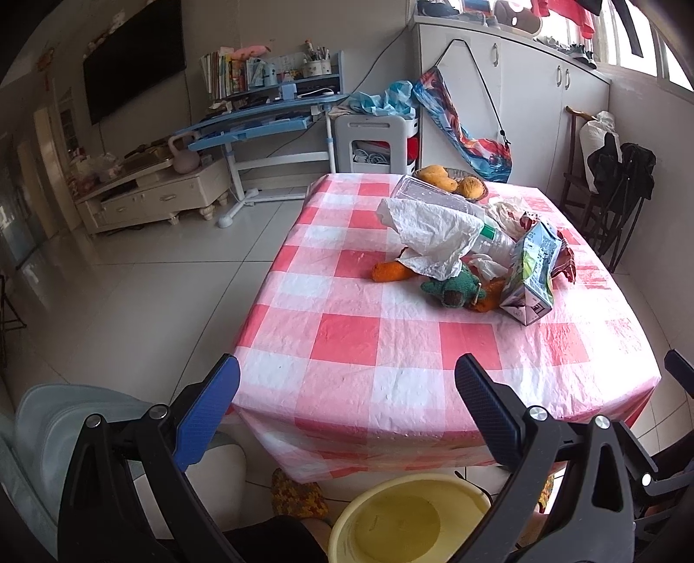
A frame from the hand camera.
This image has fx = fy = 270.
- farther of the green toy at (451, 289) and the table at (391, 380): green toy
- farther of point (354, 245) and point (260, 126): point (260, 126)
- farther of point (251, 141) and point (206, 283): point (251, 141)
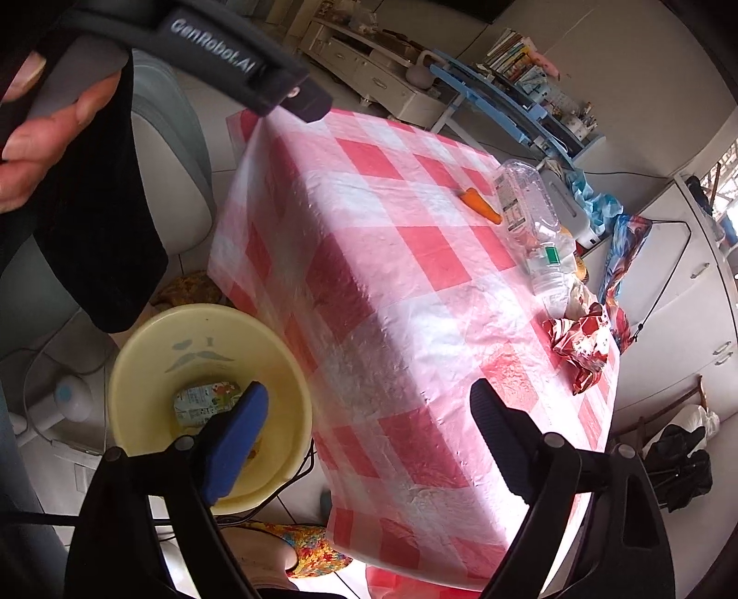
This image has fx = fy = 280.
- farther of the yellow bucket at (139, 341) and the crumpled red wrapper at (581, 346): crumpled red wrapper
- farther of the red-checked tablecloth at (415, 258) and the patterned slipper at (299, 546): patterned slipper
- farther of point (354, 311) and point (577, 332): point (577, 332)
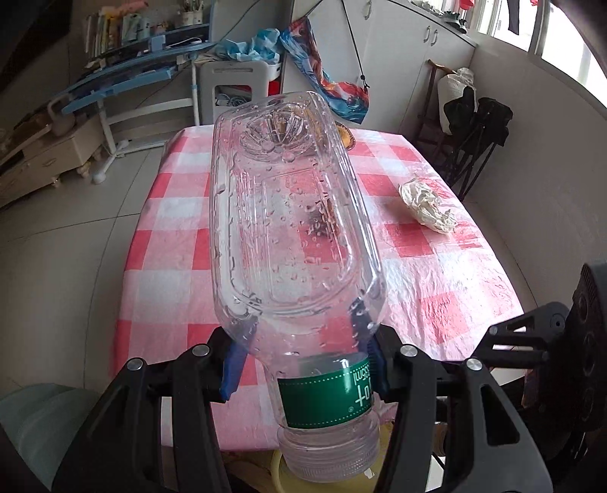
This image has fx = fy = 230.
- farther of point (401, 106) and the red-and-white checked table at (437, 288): point (401, 106)
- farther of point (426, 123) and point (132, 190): point (426, 123)
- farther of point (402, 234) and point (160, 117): point (160, 117)
